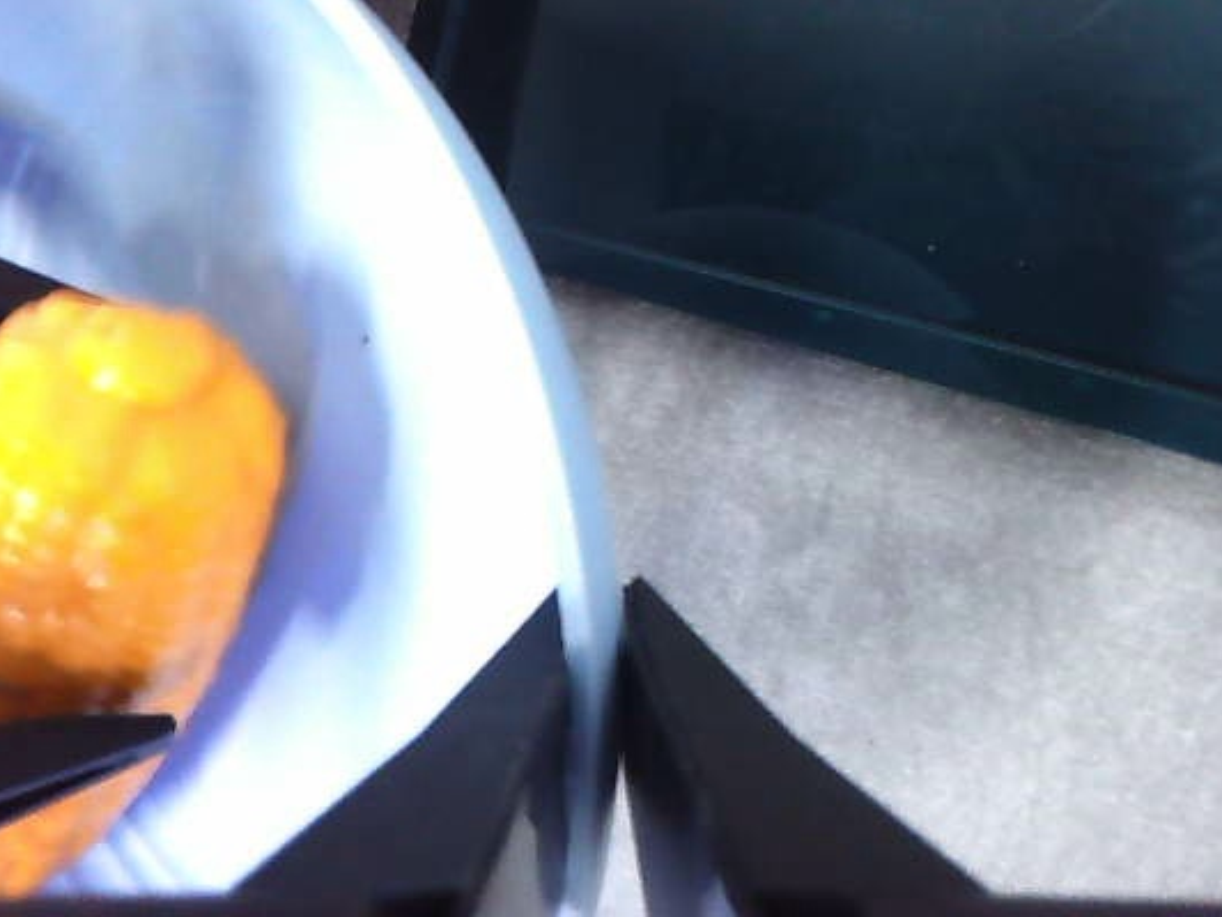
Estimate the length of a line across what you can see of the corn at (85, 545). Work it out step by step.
True size: about 5.4 cm
Endpoints: (43, 716), (144, 308)
Apparent size = sqrt((144 - 43)^2 + (716 - 308)^2) = 420 px
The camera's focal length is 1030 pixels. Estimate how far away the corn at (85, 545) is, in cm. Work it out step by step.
Depth = focal length * true size / apparent size = 1030 * 5.4 / 420 = 13.2 cm
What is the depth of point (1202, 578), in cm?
17.6
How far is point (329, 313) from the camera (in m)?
0.144
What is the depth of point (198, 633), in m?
0.137
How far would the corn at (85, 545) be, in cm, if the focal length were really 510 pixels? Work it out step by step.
Depth = focal length * true size / apparent size = 510 * 5.4 / 420 = 6.6 cm
